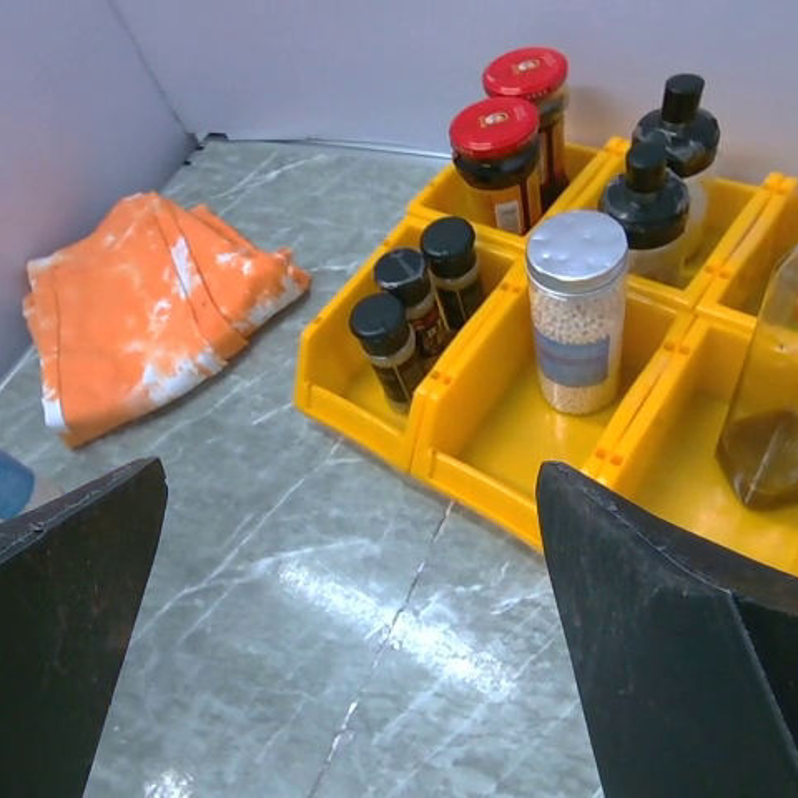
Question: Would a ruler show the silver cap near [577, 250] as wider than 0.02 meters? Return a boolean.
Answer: True

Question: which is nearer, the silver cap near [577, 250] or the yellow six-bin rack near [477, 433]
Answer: The silver cap.

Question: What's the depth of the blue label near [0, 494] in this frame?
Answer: 52 centimeters.

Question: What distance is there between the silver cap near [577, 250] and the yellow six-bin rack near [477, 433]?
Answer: 17 centimeters.

